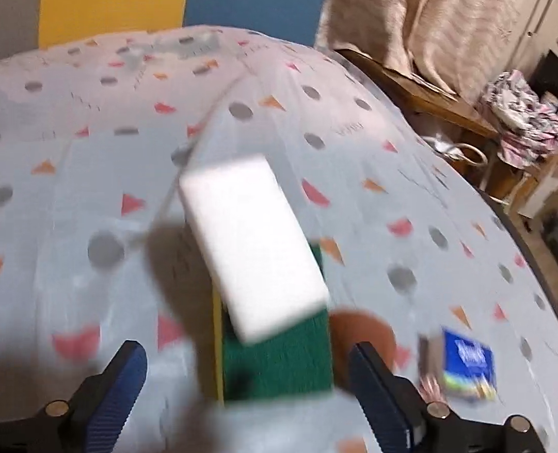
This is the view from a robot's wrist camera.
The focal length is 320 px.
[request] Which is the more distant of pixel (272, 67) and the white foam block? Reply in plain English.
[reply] That would be pixel (272, 67).
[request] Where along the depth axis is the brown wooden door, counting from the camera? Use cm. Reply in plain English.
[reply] I'd need a view that shows the brown wooden door, and this one doesn't.
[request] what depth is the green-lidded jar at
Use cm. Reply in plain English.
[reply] I can't tell, because I don't see any green-lidded jar.
